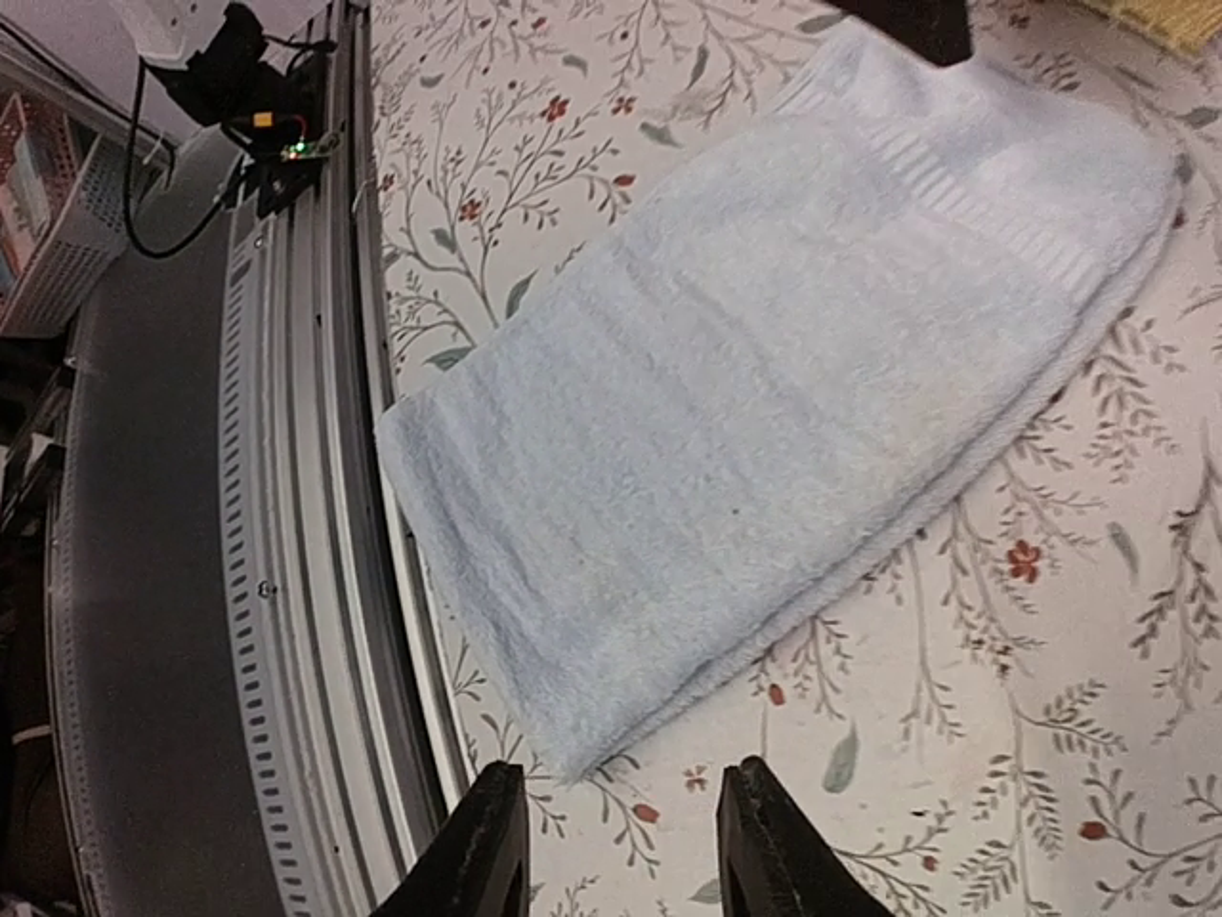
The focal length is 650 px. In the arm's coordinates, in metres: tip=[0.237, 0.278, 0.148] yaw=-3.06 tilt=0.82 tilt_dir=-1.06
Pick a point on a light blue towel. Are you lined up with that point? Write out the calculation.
Light blue towel: at (774, 371)
Where the gripper would land if lowered vertically: (783, 697)
Error right in the image: about 0.007 m
Error up in the image: about 0.120 m
Image right, in the arm's axes = (cos(yaw), sin(yaw)) = (cos(-3.06), sin(-3.06)) = (-0.997, -0.082)
Image up, in the arm's axes = (-sin(yaw), cos(yaw)) = (0.082, -0.997)
Move = error right * image right + error up * image up = 0.007 * (-0.997, -0.082) + 0.120 * (0.082, -0.997) = (0.003, -0.120) m
Goal = tip + move = (0.237, 0.278) + (0.003, -0.120) = (0.240, 0.158) m
Length of the move = sqrt(0.003^2 + (-0.120)^2) = 0.120 m
Lined up (within 0.02 m)? 0.120 >= 0.02, so no
